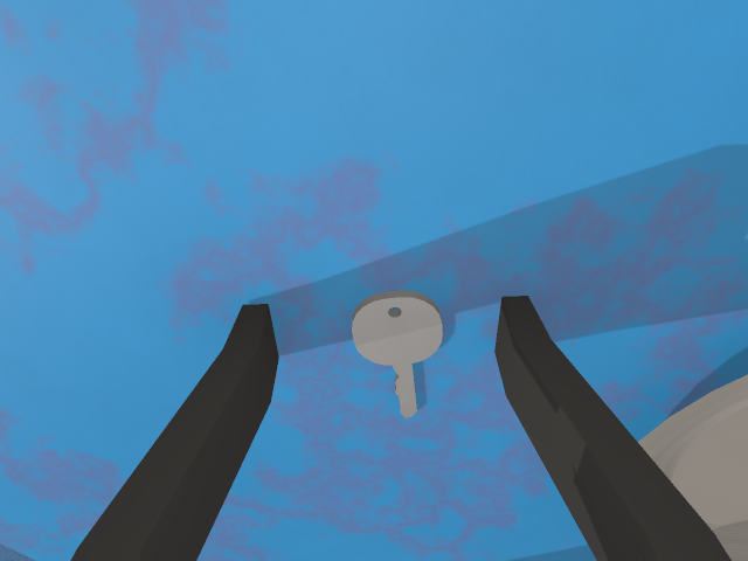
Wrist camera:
* **the key seen at (397, 337) offset left or right of the gripper:** right: 0.4 cm
* **the key seen at (397, 337) camera distance:** 17.2 cm
